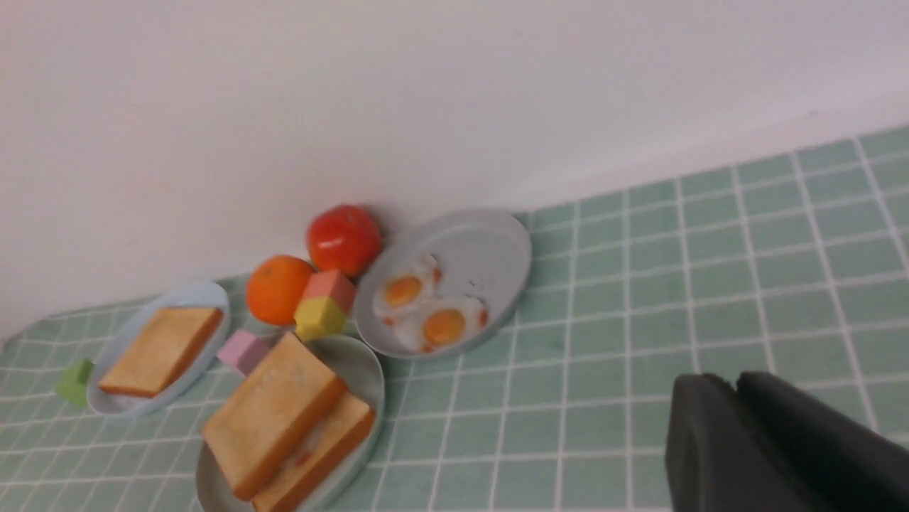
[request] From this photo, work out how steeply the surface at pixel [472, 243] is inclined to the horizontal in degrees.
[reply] 2°
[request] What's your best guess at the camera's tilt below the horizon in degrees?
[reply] 37°
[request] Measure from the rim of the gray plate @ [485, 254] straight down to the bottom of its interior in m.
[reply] 0.014 meters
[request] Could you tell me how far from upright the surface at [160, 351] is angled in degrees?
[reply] 89°
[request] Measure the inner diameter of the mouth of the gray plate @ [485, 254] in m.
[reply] 0.174 meters
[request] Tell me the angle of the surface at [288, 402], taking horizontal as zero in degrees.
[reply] 10°
